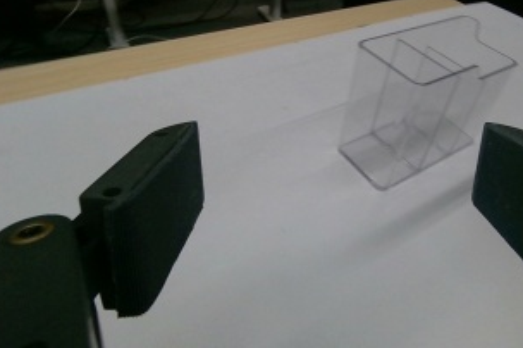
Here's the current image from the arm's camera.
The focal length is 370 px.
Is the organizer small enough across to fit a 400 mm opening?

yes

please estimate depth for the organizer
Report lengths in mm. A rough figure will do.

326

